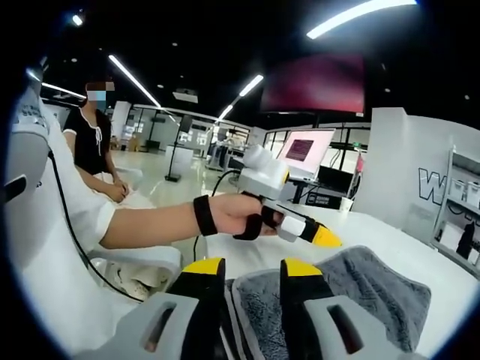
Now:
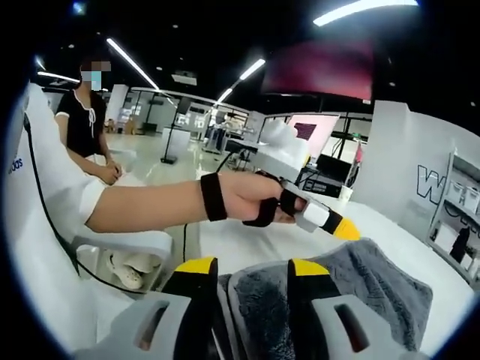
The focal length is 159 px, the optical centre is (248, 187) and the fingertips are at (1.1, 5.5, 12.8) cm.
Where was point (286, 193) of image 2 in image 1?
[265, 209]
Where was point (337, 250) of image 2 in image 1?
[332, 258]
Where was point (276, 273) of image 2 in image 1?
[274, 279]
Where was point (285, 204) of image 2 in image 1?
[266, 218]
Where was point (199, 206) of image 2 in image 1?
[193, 224]
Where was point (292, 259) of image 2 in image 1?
[285, 260]
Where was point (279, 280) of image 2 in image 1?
[275, 283]
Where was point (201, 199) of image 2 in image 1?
[194, 218]
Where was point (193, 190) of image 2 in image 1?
[188, 210]
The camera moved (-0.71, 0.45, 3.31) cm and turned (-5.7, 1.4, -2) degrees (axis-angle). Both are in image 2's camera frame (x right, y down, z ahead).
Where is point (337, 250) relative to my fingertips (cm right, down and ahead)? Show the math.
In image 1: (332, 258)
Lens distortion: too large to triangulate
Depth by eye ≈ 22.1 cm
Right of the camera ≈ 14.9 cm
Down from the camera ≈ 10.6 cm
From the fingertips = (right, down, depth) - fingertips = (14.9, 10.6, 22.1) - (1.1, 5.5, 12.8) = (13.8, 5.1, 9.3) cm
Would the fingertips close on that exact spot? no
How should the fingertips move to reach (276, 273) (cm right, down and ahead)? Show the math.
In image 1: (274, 279)
Lens distortion: too large to triangulate
Depth by eye ≈ 14.4 cm
Right of the camera ≈ 2.8 cm
Down from the camera ≈ 8.9 cm
From the fingertips = (right, down, depth) - fingertips = (2.8, 8.9, 14.4) - (1.1, 5.5, 12.8) = (1.7, 3.4, 1.6) cm
Would the fingertips close on that exact spot? no
